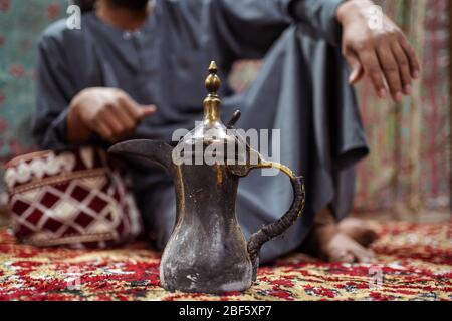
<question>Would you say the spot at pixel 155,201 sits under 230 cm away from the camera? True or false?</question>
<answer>true</answer>
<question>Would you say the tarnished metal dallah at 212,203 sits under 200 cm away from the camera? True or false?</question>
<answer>true</answer>
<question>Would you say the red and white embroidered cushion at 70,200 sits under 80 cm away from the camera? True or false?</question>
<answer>false</answer>
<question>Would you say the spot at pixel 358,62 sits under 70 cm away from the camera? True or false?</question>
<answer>false</answer>
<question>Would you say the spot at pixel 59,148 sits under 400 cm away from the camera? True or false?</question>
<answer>true</answer>
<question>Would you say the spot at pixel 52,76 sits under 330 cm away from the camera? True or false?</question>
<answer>true</answer>
